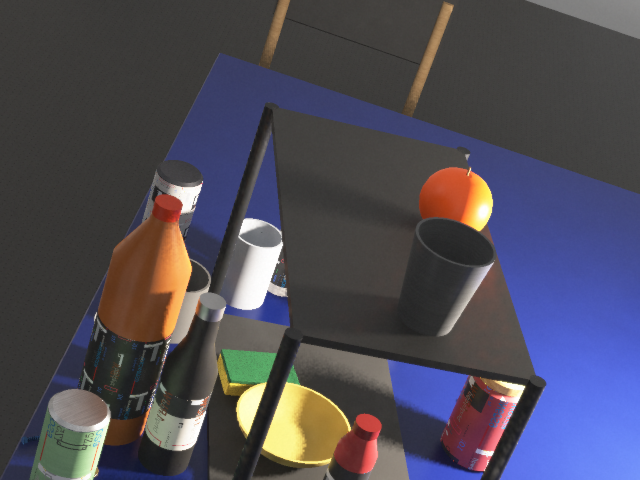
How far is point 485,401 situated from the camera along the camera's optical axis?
1695 millimetres

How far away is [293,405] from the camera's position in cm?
171.7

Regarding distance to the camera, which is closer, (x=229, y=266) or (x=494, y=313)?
(x=494, y=313)

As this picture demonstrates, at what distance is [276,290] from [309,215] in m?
0.458

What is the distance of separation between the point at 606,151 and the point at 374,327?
372.1 centimetres

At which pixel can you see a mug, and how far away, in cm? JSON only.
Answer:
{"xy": [252, 264], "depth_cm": 185.7}

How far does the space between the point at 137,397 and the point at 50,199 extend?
2.136 meters

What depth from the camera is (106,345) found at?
152.8cm

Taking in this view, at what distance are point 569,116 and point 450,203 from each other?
12.129ft

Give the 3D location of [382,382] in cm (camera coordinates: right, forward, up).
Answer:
(8.3, 183.7, -18.9)

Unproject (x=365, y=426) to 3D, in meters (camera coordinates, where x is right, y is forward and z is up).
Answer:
(0.050, 1.528, -0.206)

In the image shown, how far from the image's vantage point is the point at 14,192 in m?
3.601

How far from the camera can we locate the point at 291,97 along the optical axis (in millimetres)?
2484

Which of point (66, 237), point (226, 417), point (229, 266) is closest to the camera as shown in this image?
point (226, 417)

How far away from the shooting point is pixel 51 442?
4.726ft

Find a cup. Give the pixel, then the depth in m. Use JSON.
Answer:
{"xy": [439, 278], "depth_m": 1.330}

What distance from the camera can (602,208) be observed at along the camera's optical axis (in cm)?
248.3

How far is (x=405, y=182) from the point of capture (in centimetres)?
163.0

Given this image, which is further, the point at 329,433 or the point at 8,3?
the point at 8,3
